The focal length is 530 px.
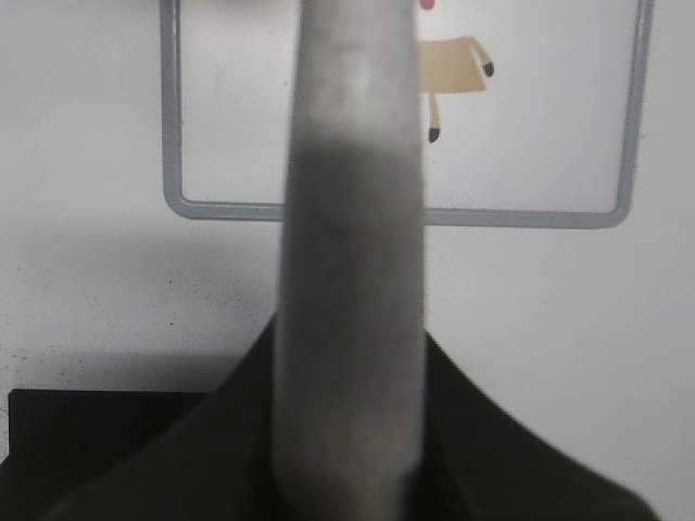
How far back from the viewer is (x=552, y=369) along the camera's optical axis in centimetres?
27.8

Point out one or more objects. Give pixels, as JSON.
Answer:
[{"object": "handle", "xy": [353, 217]}]

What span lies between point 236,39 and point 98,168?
8.4 cm

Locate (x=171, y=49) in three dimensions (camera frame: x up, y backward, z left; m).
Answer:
(0.083, -0.233, 0.077)

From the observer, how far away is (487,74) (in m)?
0.246

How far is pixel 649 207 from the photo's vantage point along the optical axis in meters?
0.269

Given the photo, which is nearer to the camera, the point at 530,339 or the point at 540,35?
the point at 540,35

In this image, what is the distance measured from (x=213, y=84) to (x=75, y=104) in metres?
0.060

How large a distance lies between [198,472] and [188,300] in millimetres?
194

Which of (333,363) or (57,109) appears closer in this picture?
(333,363)

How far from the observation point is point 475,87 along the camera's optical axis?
0.247 meters

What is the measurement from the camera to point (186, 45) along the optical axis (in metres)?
0.232

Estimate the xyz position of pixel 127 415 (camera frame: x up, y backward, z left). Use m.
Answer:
(-0.083, -0.255, 0.105)

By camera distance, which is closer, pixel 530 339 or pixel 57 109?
pixel 57 109

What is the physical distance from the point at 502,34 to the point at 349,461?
221 millimetres

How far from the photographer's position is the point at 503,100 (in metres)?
0.249

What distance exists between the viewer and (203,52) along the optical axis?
23.3cm

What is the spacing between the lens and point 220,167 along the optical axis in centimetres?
24.1
